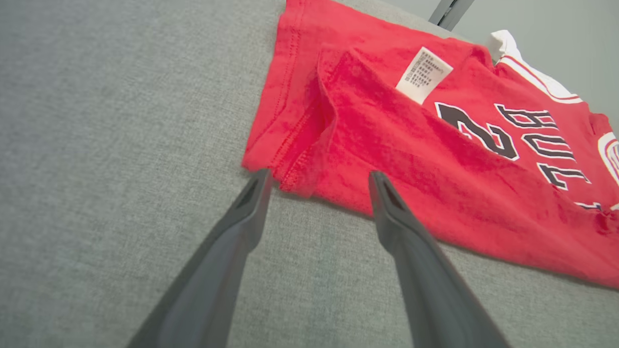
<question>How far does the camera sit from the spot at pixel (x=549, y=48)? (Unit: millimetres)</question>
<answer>The depth of the spot at pixel (x=549, y=48) is 636 mm.</answer>
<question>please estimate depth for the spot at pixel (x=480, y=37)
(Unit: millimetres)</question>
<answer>Looking through the camera, the spot at pixel (x=480, y=37) is about 658 mm away.</answer>
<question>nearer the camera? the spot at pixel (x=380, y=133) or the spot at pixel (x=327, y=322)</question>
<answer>Comparing how far the spot at pixel (x=380, y=133) and the spot at pixel (x=327, y=322) are from the camera, the nearer is the spot at pixel (x=327, y=322).</answer>
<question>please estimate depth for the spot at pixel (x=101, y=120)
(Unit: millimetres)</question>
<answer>The z-distance from the camera to the spot at pixel (x=101, y=120) is 130 mm.</answer>
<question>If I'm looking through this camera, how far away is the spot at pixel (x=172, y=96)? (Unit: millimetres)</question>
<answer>By my estimate, the spot at pixel (x=172, y=96) is 147 mm from the camera.</answer>
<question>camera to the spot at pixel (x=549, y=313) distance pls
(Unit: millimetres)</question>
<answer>Along the camera's viewing axis, the spot at pixel (x=549, y=313) is 151 mm out.</answer>
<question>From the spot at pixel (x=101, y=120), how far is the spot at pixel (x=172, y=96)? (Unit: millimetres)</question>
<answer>The spot at pixel (x=101, y=120) and the spot at pixel (x=172, y=96) sit about 40 mm from each other.</answer>
